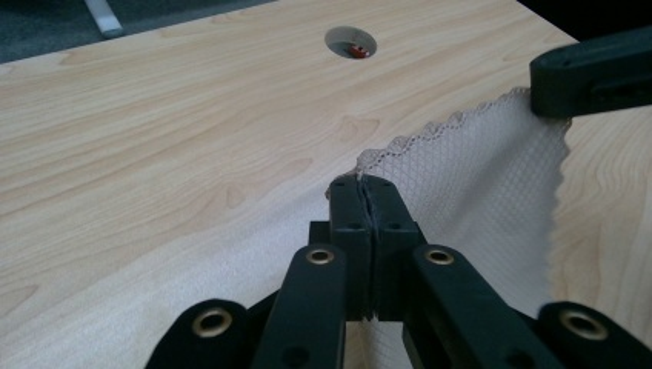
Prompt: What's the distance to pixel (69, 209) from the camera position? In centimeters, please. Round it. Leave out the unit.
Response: 19

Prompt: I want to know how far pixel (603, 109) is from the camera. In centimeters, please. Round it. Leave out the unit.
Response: 12

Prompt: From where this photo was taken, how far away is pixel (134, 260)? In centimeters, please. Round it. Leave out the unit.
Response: 18

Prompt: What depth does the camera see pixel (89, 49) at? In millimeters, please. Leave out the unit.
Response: 255

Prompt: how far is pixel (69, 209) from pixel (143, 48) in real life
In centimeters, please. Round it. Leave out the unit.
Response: 15

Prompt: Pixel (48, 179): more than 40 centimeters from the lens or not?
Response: no

